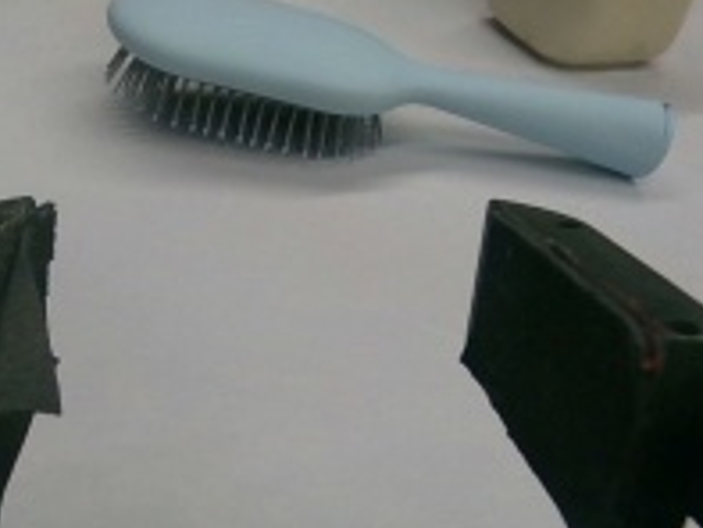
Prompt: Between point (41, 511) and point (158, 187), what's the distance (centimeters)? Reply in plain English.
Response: Between point (41, 511) and point (158, 187), the distance is 14.0 cm.

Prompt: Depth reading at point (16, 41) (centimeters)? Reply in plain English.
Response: The camera is separated from point (16, 41) by 34.8 cm.

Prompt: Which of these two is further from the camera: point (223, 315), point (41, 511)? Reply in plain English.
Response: Looking at point (223, 315) and point (41, 511), the one further back is point (223, 315).

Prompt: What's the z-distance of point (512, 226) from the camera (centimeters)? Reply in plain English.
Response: In this image, the depth of point (512, 226) is roughly 10.7 cm.

